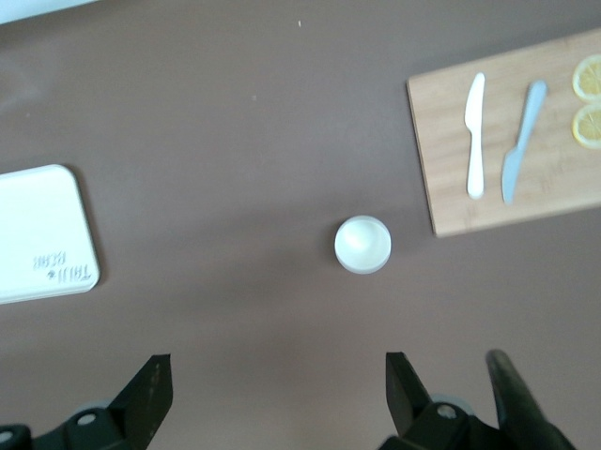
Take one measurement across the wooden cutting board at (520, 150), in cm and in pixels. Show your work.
Physical span ≈ 24.2 cm
Endpoints: (502, 55), (534, 217)
Apparent span = √((534 - 502)² + (217 - 55)²) = 165 px
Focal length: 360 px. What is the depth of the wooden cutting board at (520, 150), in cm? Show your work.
Depth = focal length · physical span / apparent span = 360 · 24.2 / 165 = 52.8 cm
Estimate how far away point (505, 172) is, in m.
0.533
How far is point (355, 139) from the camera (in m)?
0.559
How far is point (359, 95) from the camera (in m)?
0.548
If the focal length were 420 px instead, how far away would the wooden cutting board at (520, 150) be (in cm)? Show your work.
Depth = focal length · physical span / apparent span = 420 · 24.2 / 165 = 61.6 cm
